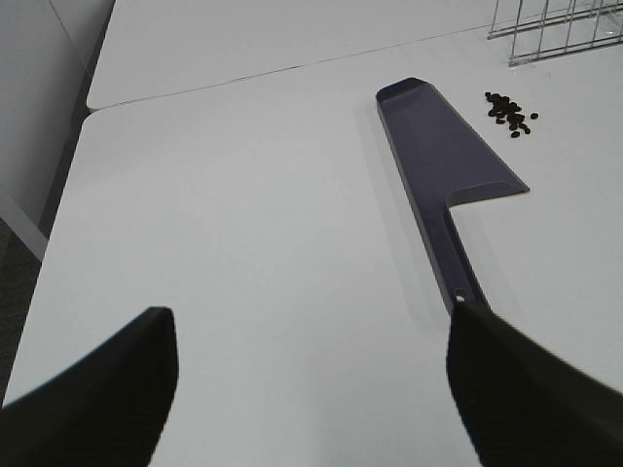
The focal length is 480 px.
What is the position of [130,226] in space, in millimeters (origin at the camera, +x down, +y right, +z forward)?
(15, -196, 530)

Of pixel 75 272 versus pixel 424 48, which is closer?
pixel 75 272

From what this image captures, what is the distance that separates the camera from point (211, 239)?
498 millimetres

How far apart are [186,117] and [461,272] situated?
0.418 metres

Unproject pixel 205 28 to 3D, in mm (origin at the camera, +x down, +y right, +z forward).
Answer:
(-314, -178, 828)

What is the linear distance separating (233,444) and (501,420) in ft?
1.017

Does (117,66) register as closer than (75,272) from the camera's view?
No

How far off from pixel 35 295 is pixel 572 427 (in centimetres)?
52.1

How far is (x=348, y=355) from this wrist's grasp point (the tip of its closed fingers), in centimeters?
28.6

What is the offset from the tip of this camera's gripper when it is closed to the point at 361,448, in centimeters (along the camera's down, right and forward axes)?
(13.6, 3.7, 22.4)

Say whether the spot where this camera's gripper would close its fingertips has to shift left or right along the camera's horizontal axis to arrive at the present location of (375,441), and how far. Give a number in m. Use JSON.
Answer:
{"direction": "right", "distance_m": 0.047}

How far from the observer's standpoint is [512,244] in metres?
0.441

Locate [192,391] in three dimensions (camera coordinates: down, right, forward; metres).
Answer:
(0.145, -0.095, 0.390)

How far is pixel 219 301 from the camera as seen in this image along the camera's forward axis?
1.462ft

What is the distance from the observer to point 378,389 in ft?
1.216

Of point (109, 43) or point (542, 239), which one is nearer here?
point (542, 239)

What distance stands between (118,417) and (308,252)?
383 mm

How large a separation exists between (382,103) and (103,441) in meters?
0.571

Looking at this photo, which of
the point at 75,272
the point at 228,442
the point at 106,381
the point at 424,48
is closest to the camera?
the point at 106,381

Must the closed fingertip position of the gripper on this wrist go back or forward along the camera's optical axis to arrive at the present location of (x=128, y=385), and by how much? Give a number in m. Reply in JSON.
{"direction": "back", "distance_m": 0.030}

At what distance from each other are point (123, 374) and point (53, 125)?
28.65 inches

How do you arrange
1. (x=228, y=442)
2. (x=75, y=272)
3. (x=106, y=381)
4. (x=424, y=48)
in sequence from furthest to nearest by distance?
(x=424, y=48), (x=75, y=272), (x=228, y=442), (x=106, y=381)

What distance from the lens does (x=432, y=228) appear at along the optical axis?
0.468 m

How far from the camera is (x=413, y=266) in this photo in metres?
0.443

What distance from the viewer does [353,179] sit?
1.736 ft

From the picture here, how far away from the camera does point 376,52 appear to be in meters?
0.698

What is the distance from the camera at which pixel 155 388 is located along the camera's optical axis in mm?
104
